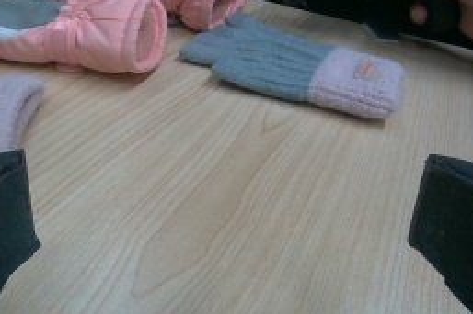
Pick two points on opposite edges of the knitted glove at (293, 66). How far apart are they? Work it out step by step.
Actual size ≈ 15.4 cm
Edges: (197, 36), (399, 100)
Size in pixels = sqrt((399 - 197)^2 + (100 - 36)^2) = 212 px
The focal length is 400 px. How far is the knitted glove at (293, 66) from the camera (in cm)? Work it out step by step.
Distance from the camera = focal length * actual size / size in pixels = 400 * 15.4 / 212 = 29.1 cm
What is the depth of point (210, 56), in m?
0.291
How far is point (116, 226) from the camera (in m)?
0.165
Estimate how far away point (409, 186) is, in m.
0.199
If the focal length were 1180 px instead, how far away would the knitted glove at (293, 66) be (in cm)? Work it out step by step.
Distance from the camera = focal length * actual size / size in pixels = 1180 * 15.4 / 212 = 85.7 cm
